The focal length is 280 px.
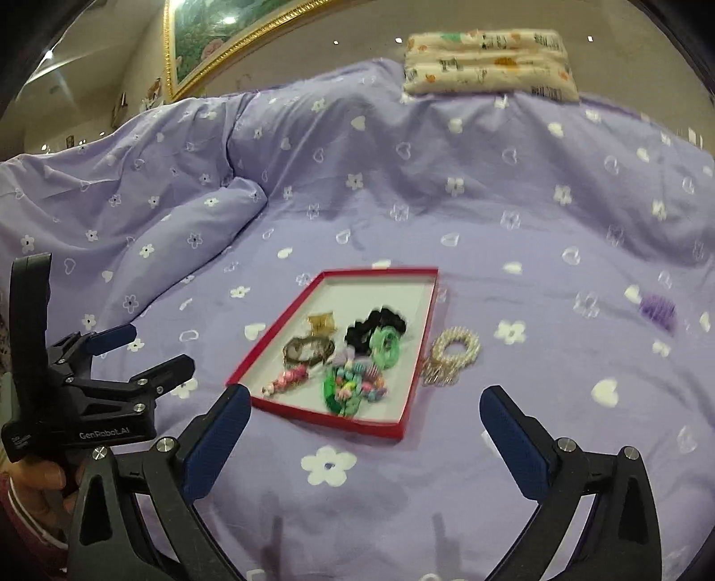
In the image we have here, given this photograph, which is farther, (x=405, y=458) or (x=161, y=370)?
(x=405, y=458)

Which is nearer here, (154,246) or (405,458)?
(405,458)

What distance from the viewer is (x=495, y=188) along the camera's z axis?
1.656ft

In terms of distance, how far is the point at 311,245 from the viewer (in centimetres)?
61.8

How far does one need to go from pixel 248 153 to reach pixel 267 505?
939 millimetres

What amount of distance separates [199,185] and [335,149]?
55.0 cm

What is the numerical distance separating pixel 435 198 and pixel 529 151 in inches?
9.90

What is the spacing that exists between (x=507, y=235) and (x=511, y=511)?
47.3cm

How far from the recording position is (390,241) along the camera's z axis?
1.822 feet

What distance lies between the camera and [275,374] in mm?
329

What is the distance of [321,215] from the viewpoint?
66.9 centimetres

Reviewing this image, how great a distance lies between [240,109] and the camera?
2.470 feet

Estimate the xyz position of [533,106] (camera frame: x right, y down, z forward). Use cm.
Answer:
(38.4, -45.0, 40.4)

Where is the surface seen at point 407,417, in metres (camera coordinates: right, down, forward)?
(0.041, 0.101, 0.234)

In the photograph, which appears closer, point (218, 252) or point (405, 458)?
point (405, 458)

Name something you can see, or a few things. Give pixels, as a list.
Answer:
- green hair tie (385, 346)
- pearl bracelet (453, 348)
- red-rimmed tray (415, 357)
- purple scrunchie (657, 311)

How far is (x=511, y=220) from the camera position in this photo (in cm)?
48.8

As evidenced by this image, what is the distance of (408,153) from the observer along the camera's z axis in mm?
545
